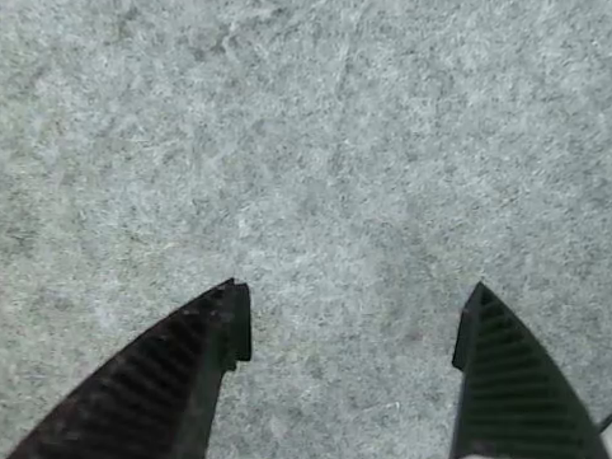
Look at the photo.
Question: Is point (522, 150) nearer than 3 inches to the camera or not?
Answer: No.

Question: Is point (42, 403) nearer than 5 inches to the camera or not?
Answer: No.

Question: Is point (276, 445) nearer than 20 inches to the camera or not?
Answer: Yes.

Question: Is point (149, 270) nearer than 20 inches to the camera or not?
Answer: Yes.

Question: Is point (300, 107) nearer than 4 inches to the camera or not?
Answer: No.

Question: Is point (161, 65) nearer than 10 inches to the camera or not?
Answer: Yes.

